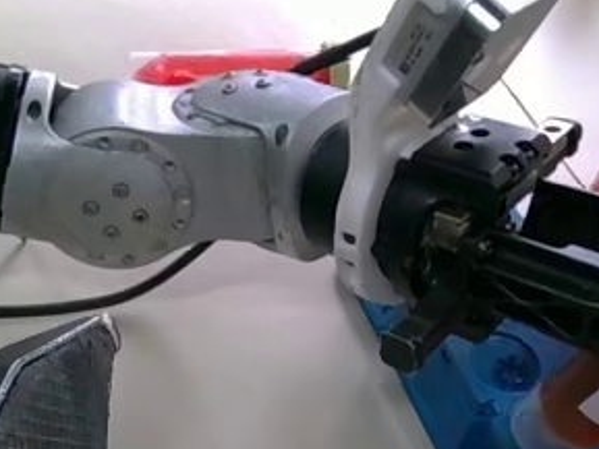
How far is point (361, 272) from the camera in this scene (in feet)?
0.812

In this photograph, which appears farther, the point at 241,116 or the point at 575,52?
the point at 575,52

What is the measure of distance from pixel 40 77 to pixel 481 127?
0.138m

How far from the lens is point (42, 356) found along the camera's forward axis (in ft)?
0.275

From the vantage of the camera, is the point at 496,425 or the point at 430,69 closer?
the point at 430,69

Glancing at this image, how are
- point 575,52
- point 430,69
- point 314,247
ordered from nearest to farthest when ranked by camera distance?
point 430,69
point 314,247
point 575,52

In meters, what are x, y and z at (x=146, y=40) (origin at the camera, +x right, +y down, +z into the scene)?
(-0.087, -0.104, 0.473)

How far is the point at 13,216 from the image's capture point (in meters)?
0.260

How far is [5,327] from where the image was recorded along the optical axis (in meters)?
0.311

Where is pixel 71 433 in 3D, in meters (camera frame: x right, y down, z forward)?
(-0.024, 0.022, 0.086)

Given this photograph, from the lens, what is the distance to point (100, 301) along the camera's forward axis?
0.326 m

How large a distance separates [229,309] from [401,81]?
155 mm

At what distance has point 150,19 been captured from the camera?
1.604 ft

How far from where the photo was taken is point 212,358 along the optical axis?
319 millimetres

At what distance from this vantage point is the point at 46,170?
25.3 cm

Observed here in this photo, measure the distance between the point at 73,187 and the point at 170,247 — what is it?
37mm

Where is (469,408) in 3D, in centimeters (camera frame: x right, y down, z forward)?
(6.0, 6.6, 28.6)

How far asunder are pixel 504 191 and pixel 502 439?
9.3 cm

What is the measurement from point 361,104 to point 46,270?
17.0 centimetres

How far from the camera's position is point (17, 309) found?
1.023 feet

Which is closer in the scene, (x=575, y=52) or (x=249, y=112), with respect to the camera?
(x=249, y=112)

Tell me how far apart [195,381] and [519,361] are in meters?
0.122

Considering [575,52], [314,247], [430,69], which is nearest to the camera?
[430,69]
